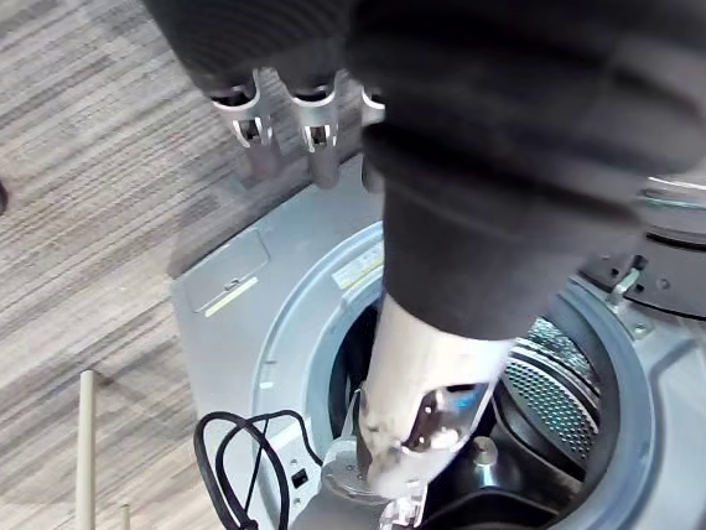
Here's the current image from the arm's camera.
Question: Tell me the distance from the viewpoint to the point at x=455, y=375. Use inches. Round it.
Answer: Maybe 4 inches.

Question: The point at x=136, y=389 is how far from the camera, in inches? Round it.
Answer: The point at x=136, y=389 sits about 31 inches away.

Question: Determine whether the point at x=541, y=278 is positioned at a distance of less than 6 inches from the camera. Answer yes or no.
Answer: Yes

